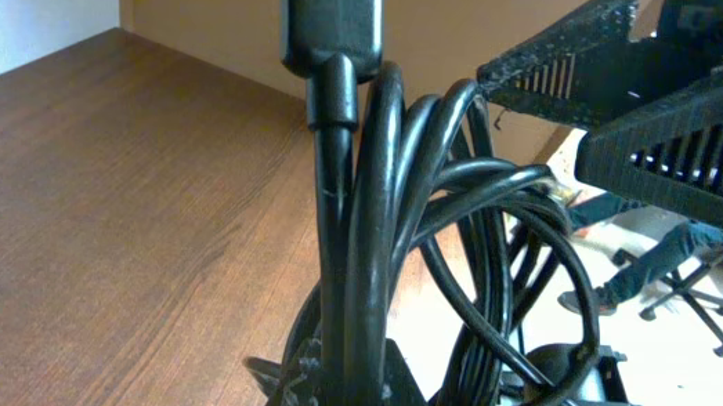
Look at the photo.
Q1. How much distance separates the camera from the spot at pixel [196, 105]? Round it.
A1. 74 centimeters

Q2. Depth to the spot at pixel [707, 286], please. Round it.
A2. 230 centimeters

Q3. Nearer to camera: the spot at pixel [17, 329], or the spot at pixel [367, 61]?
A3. the spot at pixel [367, 61]

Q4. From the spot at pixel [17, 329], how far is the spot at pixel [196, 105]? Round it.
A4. 45 centimeters

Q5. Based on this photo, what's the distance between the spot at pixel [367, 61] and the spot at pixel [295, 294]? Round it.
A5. 45 centimeters

